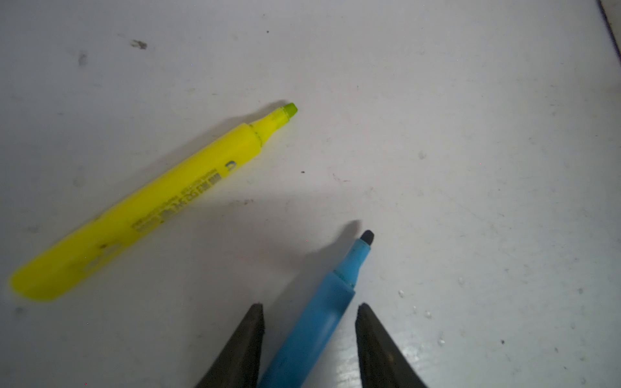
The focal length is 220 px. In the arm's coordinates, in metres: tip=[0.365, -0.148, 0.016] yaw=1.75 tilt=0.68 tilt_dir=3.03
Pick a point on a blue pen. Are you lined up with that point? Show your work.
Blue pen: at (349, 265)
Going straight down, the gripper lands at: (307, 315)
Error right in the picture ~ 0.020 m
Error up in the picture ~ 0.019 m
Picture right, in the arm's axes = (cos(yaw), sin(yaw)) = (cos(1.75), sin(1.75)) = (-0.178, 0.984)
Picture up, in the arm's axes = (-sin(yaw), cos(yaw)) = (-0.984, -0.178)
Move = error right * picture right + error up * picture up = 0.020 * (-0.178, 0.984) + 0.019 * (-0.984, -0.178) = (-0.022, 0.016) m
Target = tip + move = (0.365, -0.148) + (-0.022, 0.016) = (0.343, -0.132) m
Distance to move = sqrt((-0.022)**2 + 0.016**2) = 0.027 m
Lined up (within 0.02 m)? 0.027 >= 0.02, so no
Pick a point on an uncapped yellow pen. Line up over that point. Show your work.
Uncapped yellow pen: at (161, 202)
Going straight down, the gripper lands at: (307, 315)
Error right in the picture ~ -0.059 m
Error up in the picture ~ 0.043 m
Picture right, in the arm's axes = (cos(yaw), sin(yaw)) = (cos(1.75), sin(1.75)) = (-0.178, 0.984)
Picture up, in the arm's axes = (-sin(yaw), cos(yaw)) = (-0.984, -0.178)
Move = error right * picture right + error up * picture up = -0.059 * (-0.178, 0.984) + 0.043 * (-0.984, -0.178) = (-0.032, -0.066) m
Target = tip + move = (0.365, -0.148) + (-0.032, -0.066) = (0.333, -0.214) m
Distance to move = sqrt((-0.032)**2 + (-0.066)**2) = 0.073 m
Lined up before moving (within 0.02 m)? 0.073 >= 0.02, so no
